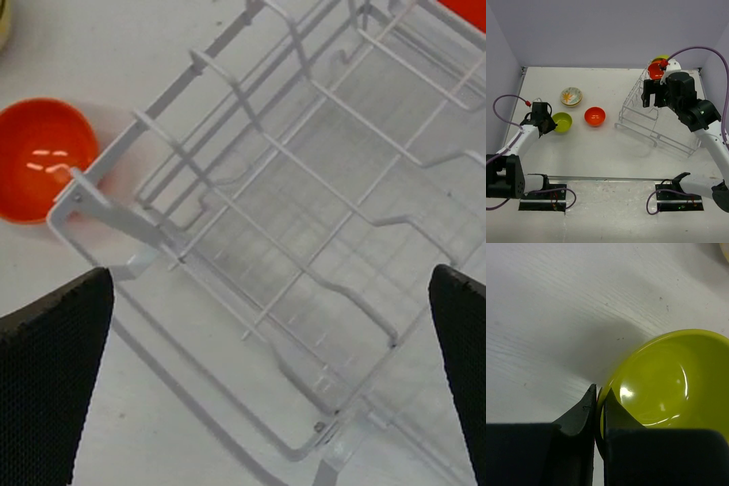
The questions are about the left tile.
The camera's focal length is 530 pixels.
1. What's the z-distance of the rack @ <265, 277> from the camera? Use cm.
47.0 cm
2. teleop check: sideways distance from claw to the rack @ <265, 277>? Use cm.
0.8 cm to the left
